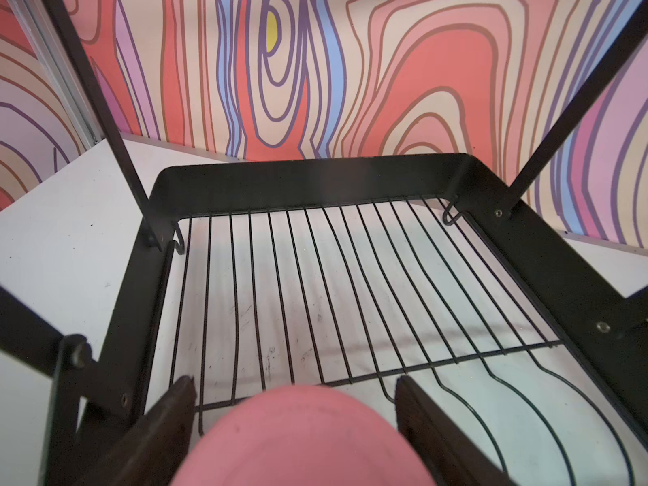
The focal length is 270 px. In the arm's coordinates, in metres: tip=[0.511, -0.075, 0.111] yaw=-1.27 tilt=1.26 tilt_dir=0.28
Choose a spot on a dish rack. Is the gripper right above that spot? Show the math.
Dish rack: at (361, 272)
Going straight down, the gripper lands at: (280, 445)
Offset right in the picture ≈ 0.062 m
Offset up in the picture ≈ 0.108 m
Picture right, in the arm's axes = (cos(yaw), sin(yaw)) = (cos(-1.27), sin(-1.27)) = (0.296, -0.955)
Picture up, in the arm's axes = (-sin(yaw), cos(yaw)) = (0.955, 0.296)
Move = offset right · picture right + offset up · picture up = 0.062 · (0.296, -0.955) + 0.108 · (0.955, 0.296) = (0.121, -0.027) m
Target = tip + move = (0.511, -0.075) + (0.121, -0.027) = (0.632, -0.102) m
Length of the move = √(0.121² + (-0.027)²) = 0.124 m
Lined up (within 0.02 m)? 0.124 ≥ 0.02, so no
